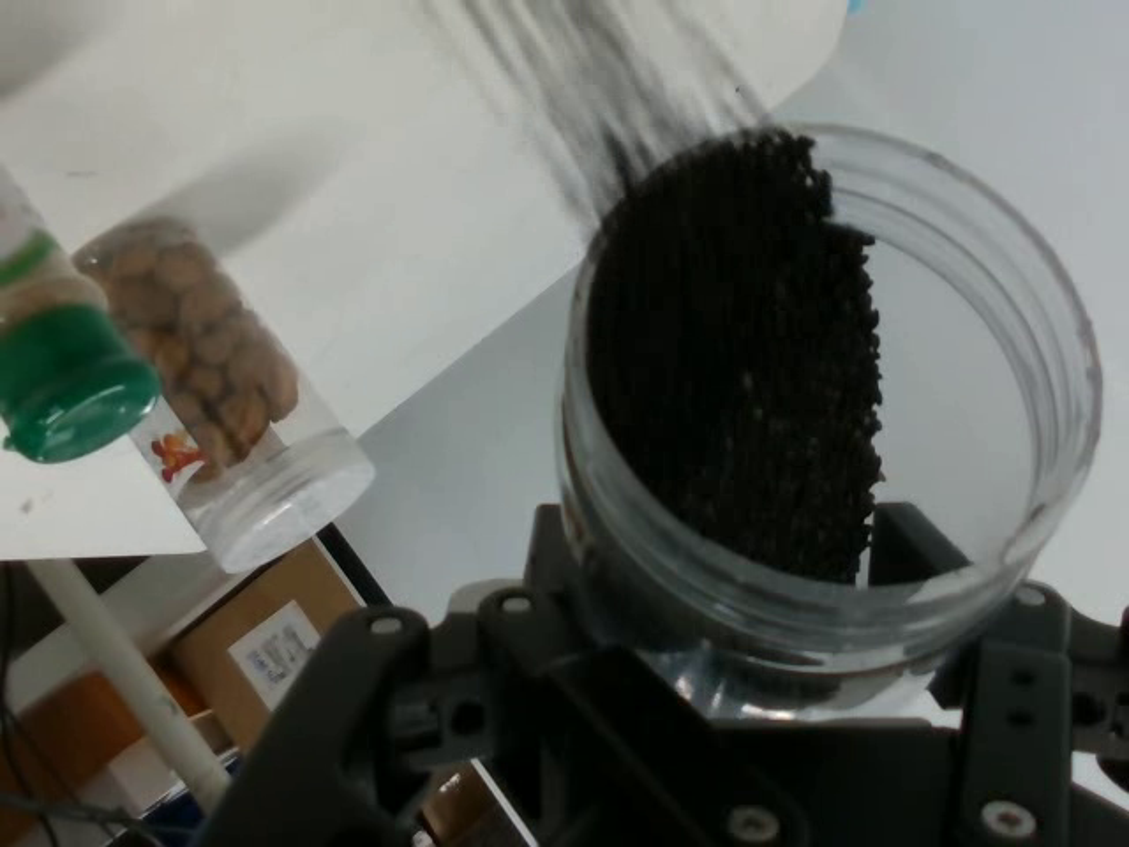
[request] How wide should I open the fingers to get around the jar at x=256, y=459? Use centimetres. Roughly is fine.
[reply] ~6 centimeters
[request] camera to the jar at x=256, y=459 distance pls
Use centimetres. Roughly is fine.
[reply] ~37 centimeters
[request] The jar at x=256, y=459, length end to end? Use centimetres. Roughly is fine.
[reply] ~13 centimeters
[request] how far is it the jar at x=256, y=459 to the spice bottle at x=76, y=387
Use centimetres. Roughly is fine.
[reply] ~12 centimeters
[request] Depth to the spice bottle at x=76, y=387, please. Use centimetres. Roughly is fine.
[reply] ~25 centimeters
